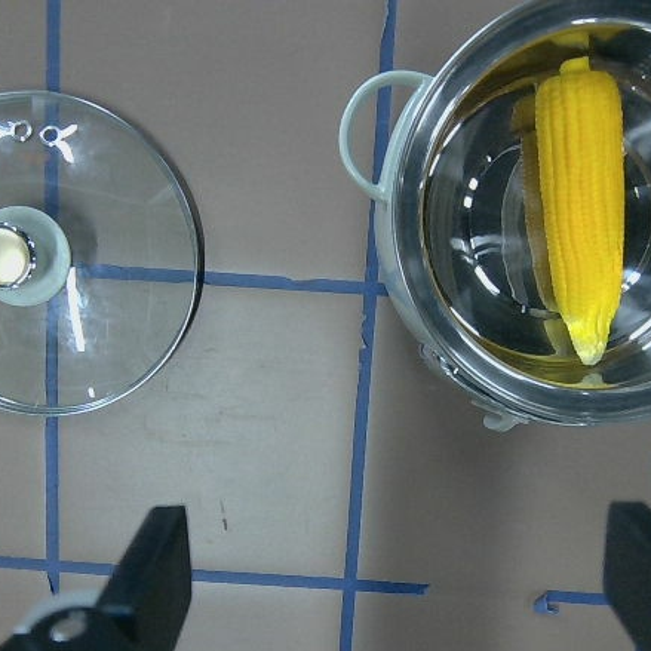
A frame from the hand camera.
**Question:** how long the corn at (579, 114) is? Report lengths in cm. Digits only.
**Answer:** 18.6

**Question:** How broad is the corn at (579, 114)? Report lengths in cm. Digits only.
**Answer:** 4.6

